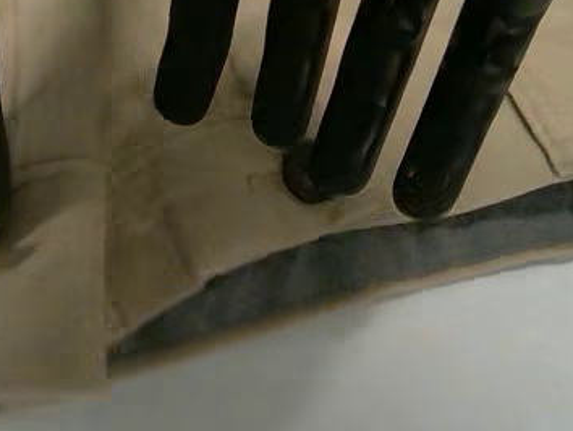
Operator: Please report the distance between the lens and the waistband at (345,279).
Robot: About 7.4 in from the camera.
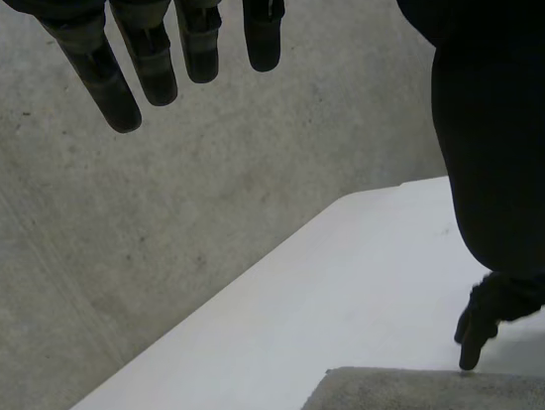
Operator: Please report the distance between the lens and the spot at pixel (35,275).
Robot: About 22.9 in from the camera.
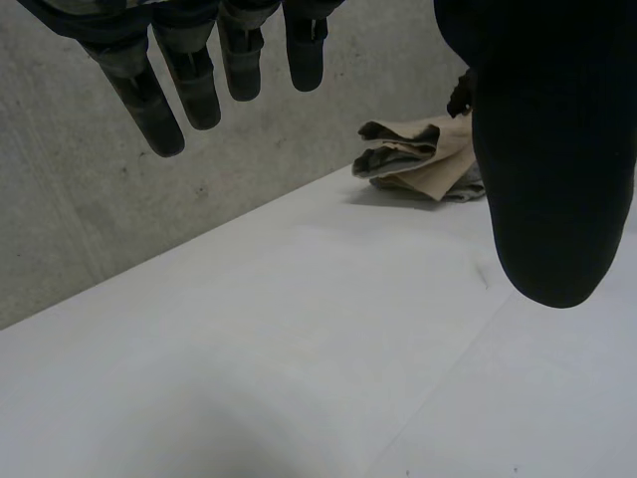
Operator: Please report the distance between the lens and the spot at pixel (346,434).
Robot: About 10.2 in from the camera.
